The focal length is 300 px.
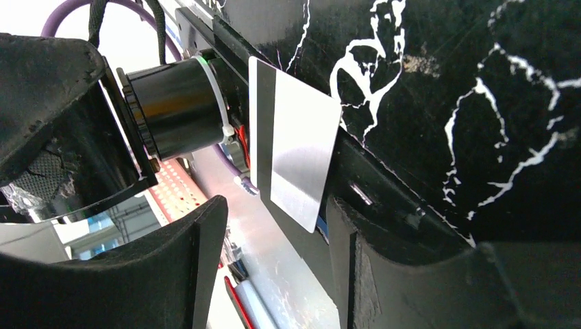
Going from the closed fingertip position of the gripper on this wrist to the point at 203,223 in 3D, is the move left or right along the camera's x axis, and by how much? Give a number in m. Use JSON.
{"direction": "left", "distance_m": 0.023}

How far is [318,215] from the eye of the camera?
6.30 inches

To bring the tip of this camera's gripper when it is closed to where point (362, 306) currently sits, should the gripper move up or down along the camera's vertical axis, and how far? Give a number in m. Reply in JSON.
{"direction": "down", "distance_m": 0.020}

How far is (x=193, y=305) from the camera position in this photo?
0.09m

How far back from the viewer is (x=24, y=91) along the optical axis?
0.364 ft

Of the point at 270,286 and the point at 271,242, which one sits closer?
the point at 271,242

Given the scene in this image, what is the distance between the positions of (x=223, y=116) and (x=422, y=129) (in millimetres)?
141

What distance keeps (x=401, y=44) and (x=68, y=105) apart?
0.12 m

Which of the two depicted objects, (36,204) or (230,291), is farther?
(230,291)

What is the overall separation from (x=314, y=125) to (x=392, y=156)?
40 millimetres

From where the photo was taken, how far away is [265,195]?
207mm

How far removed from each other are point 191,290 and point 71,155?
0.334 ft

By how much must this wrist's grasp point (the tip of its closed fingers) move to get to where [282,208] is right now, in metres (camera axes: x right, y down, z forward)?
(0.002, 0.009, 0.043)

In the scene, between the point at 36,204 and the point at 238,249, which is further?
the point at 238,249

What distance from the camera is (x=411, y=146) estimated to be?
90 millimetres

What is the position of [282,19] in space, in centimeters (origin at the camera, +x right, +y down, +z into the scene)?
(-0.4, -6.3, 12.6)

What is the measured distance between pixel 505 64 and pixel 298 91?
0.253 feet

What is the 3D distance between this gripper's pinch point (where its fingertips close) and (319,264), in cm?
6.5

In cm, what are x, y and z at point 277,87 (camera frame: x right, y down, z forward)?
(-0.6, -3.6, 13.3)

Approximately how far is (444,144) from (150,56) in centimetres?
49.8

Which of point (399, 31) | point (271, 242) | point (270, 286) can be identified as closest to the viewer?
point (399, 31)

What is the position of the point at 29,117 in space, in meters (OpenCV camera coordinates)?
(-0.100, -0.019, 0.113)

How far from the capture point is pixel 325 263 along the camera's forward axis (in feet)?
0.59

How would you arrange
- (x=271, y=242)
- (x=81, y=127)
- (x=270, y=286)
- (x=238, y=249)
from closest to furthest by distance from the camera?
(x=81, y=127)
(x=271, y=242)
(x=270, y=286)
(x=238, y=249)

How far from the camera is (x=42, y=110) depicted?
11.3 centimetres

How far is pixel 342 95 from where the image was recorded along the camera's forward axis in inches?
4.30

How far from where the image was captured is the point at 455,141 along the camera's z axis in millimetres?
76
